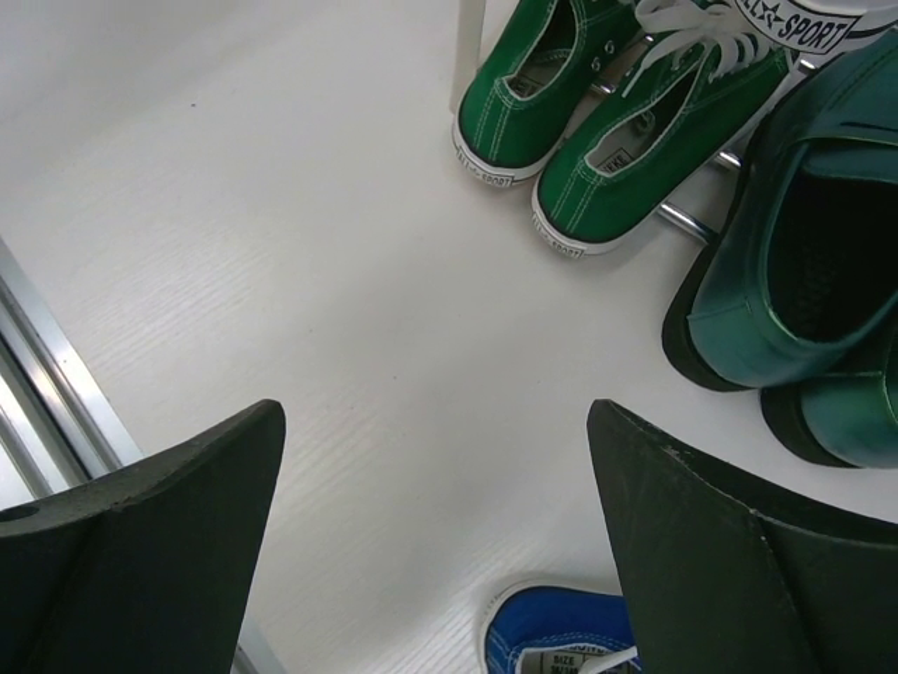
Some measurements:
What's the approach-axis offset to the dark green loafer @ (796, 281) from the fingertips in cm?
15.3 cm.
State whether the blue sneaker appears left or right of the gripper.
Right.
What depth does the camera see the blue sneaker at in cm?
25.8 cm.
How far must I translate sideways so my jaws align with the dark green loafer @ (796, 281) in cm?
21.0 cm to the right.
